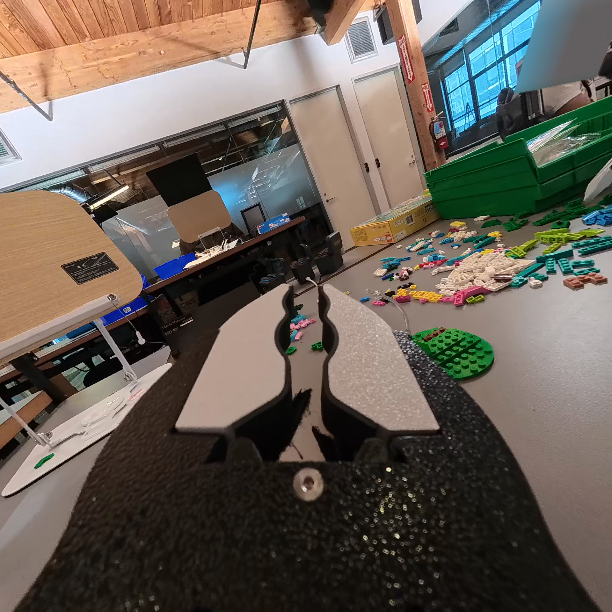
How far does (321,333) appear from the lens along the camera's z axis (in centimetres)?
37.5

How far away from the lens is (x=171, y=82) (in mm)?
3218

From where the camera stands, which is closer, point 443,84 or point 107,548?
point 107,548

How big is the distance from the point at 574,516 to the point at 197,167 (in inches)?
70.10

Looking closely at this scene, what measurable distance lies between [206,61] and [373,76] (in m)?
2.621

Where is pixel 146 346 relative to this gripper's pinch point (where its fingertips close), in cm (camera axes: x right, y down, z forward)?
(-104.3, 27.7, 153.7)

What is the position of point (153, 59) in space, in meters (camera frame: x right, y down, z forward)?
(-1.810, -2.929, 3.054)

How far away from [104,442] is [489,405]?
44.8 cm

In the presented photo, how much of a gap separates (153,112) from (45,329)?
4.056 m

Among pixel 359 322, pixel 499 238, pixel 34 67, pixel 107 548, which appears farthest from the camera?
pixel 34 67

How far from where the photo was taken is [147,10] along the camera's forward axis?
2778mm

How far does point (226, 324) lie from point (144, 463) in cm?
5.0

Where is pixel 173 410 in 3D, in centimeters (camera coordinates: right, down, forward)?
(-3.4, 2.7, 6.7)

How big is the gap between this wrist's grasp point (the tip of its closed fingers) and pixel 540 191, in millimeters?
509

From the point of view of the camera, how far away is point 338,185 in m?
4.333

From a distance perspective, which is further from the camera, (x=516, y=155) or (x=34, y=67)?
(x=34, y=67)

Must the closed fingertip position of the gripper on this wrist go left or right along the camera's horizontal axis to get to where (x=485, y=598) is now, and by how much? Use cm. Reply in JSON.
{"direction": "right", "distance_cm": 2.6}

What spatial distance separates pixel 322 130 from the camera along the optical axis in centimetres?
406.9

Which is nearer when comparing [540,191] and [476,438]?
[476,438]

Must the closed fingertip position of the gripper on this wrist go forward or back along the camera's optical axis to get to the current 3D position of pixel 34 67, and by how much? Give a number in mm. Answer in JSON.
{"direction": "forward", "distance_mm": 2557}

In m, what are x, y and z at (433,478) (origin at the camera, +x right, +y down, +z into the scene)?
(0.025, 0.034, 0.051)

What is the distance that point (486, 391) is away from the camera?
18.3 cm

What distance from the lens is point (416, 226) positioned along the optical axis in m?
0.691

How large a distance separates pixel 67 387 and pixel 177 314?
126.6 centimetres

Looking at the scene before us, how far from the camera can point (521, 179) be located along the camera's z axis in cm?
44.0

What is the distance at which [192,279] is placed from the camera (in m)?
1.730

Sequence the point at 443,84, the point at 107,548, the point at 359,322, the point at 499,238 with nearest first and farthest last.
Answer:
the point at 107,548 → the point at 359,322 → the point at 499,238 → the point at 443,84
